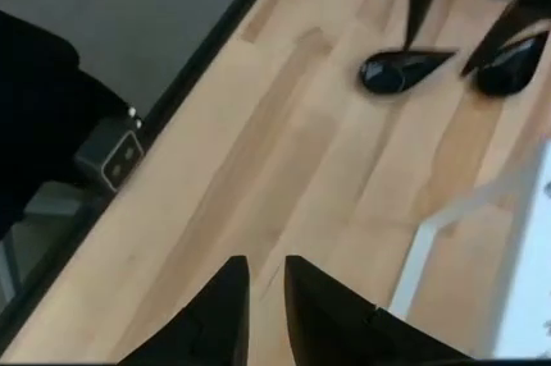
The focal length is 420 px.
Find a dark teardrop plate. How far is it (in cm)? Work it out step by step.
Pixel: (504, 76)
Endpoints: (485, 94), (547, 35)
Span in pixels = sqrt((547 - 485)^2 + (94 - 35)^2) = 86 px
Actual span ≈ 8.5 cm
Distance from the camera = focal length * actual span / span in pixels = 420 * 8.5 / 86 = 41.5 cm
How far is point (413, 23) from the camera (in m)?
0.321
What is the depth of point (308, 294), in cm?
8.4
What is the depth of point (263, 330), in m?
0.331
